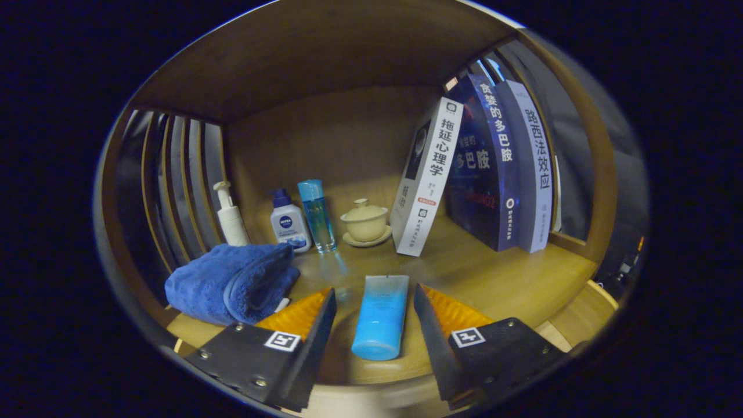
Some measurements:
In a depth map coloured red for near and blue for far, would the lidded cup be redder than the blue tube?
Answer:
No
If the two objects were actually the same size, which would look bigger in the image, the lidded cup or the blue tube?
Answer:
The blue tube
If a printed copy of the photo were rotated by 180 degrees twice, where would the towel located at (232,281) be, left or right?
Answer:
Left
Which of the lidded cup or the blue tube would a wiper moving upward from the image's bottom border reach sooner?
Answer:
The blue tube
